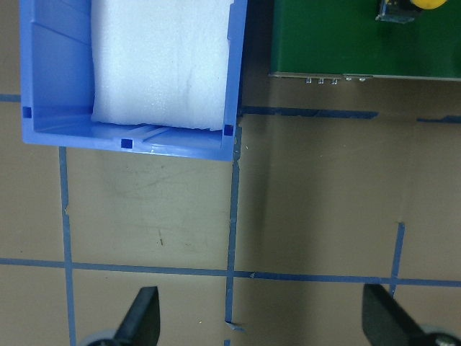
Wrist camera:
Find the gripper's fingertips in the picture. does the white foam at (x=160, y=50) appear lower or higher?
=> higher
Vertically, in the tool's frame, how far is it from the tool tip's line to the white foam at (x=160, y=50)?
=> 176 mm up
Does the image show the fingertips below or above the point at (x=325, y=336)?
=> above
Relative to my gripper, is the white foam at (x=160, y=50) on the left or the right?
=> left
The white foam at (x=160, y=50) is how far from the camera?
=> 395 mm
